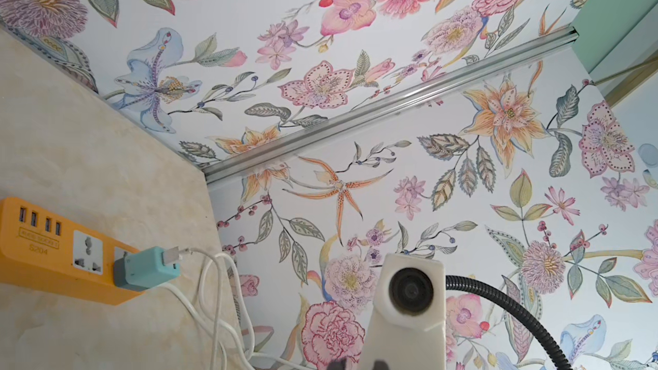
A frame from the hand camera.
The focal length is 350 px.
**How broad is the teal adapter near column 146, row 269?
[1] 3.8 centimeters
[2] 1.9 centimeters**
1

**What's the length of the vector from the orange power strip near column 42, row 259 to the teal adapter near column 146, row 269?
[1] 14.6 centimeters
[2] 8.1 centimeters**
2

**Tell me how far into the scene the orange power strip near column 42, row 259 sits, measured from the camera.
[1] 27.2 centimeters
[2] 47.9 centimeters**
1

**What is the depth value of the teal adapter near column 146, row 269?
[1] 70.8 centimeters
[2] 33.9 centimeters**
2

